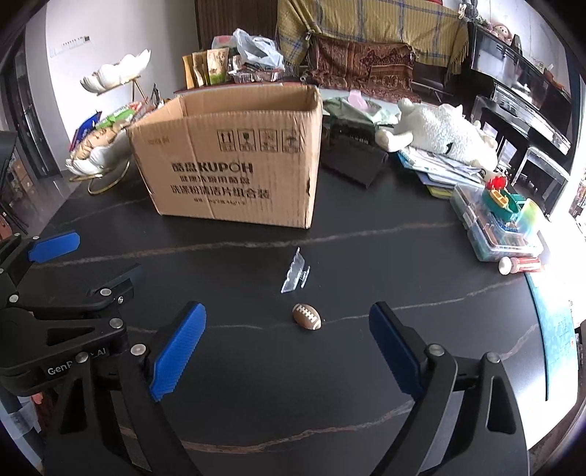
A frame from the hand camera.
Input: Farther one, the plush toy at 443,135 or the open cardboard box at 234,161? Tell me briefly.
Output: I think the plush toy.
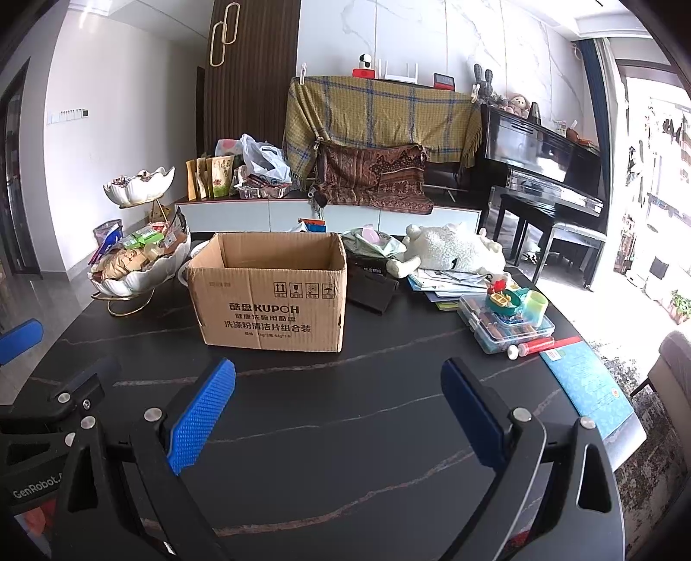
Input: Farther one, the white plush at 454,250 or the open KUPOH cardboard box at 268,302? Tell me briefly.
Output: I think the white plush.
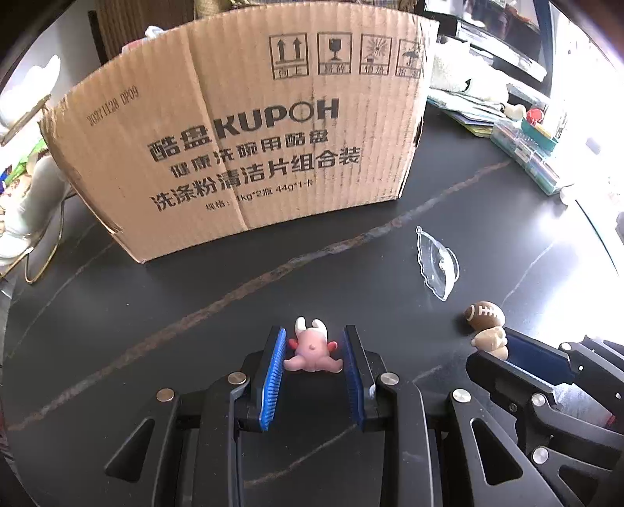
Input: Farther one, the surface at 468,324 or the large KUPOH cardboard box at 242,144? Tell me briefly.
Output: I think the surface at 468,324.
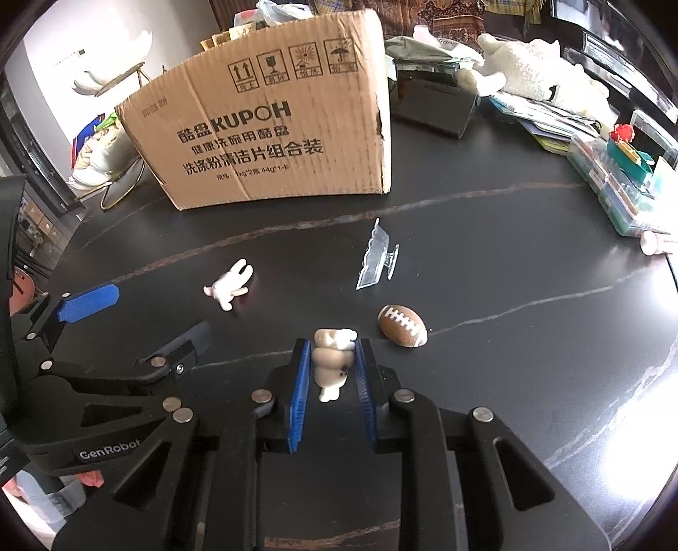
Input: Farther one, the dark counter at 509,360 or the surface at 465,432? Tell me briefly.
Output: I think the dark counter at 509,360.
